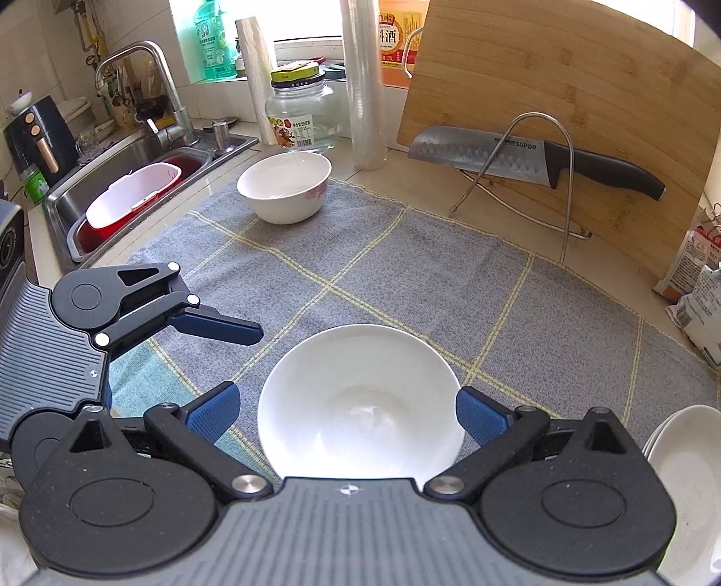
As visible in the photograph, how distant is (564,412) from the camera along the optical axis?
220mm

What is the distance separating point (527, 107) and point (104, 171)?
3.531 feet

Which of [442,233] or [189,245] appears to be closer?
[442,233]

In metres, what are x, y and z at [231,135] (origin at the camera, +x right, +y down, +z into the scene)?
(-0.239, -0.357, 0.594)

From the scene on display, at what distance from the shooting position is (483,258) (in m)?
0.322

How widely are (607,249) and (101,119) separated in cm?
167.6

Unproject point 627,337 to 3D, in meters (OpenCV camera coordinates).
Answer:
(0.279, 0.028, 0.248)

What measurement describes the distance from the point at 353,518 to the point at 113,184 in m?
0.777

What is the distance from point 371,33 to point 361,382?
38.5 cm

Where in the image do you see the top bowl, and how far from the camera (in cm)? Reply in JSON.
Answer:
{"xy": [361, 401], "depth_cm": 18.8}

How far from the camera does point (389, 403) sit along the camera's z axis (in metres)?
0.185

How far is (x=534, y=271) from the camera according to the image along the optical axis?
1.014 feet

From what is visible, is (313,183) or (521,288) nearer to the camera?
(521,288)

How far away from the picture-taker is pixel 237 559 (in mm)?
38

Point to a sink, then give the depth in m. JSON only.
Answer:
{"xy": [135, 194], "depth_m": 0.573}

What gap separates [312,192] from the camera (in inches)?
13.38

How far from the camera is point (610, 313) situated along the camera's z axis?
0.268 metres

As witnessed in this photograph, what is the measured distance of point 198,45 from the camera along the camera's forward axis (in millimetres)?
580

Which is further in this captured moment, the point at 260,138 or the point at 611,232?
the point at 260,138

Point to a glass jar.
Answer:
(302, 113)
